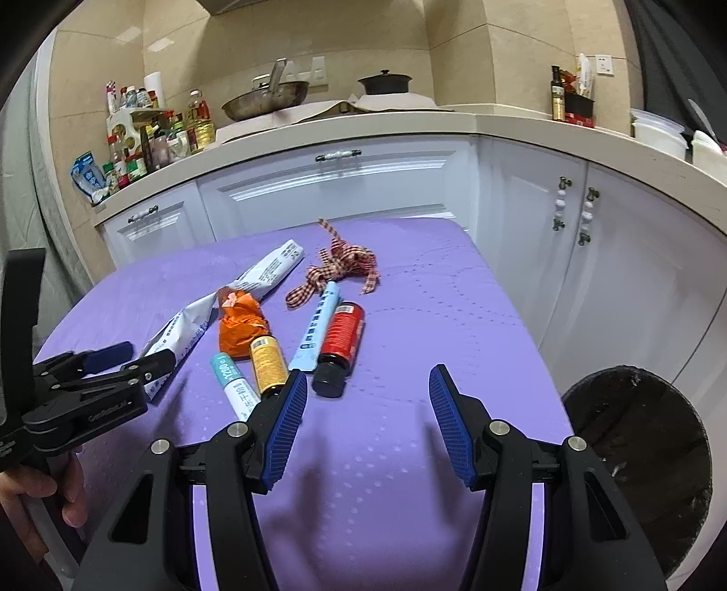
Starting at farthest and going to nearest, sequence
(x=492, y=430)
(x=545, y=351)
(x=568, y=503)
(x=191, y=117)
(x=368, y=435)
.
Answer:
(x=191, y=117) > (x=545, y=351) > (x=368, y=435) > (x=492, y=430) > (x=568, y=503)

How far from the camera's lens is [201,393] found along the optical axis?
7.15 inches

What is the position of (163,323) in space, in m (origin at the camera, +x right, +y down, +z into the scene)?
(-0.239, 0.020, 0.263)

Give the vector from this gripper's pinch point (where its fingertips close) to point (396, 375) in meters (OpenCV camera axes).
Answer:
(0.018, 0.009, 0.051)

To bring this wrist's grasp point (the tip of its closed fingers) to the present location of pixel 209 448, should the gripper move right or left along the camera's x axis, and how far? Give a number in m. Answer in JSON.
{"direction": "left", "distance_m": 0.048}

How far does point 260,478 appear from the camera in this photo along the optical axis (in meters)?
0.061

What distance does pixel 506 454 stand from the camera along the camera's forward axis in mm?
63

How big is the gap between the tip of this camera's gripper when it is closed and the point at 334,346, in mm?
57

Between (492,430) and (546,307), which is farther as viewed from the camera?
(546,307)

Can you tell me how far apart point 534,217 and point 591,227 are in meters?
0.179

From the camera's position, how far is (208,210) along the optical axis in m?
0.657

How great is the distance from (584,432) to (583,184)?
0.434 meters

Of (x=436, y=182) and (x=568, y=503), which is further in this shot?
(x=436, y=182)

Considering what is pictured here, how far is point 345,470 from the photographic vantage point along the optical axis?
0.435 feet

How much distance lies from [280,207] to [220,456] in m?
0.739

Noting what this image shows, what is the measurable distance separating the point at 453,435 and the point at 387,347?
120 millimetres

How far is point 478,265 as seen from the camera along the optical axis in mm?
284

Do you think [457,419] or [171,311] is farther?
[171,311]

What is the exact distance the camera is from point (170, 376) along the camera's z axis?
196 mm

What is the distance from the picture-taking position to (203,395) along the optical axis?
0.180 m

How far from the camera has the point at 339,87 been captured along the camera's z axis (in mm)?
936

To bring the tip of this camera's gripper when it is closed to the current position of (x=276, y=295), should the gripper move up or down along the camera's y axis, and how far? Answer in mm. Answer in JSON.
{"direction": "up", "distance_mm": 48}

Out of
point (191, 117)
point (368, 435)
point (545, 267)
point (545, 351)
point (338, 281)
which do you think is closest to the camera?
point (368, 435)

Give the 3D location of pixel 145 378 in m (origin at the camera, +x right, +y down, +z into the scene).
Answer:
(-0.148, 0.048, 0.138)

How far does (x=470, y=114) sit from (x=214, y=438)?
86.1 cm

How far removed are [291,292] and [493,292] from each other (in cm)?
19.1

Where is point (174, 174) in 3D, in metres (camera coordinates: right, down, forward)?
(-0.520, -0.355, 0.555)
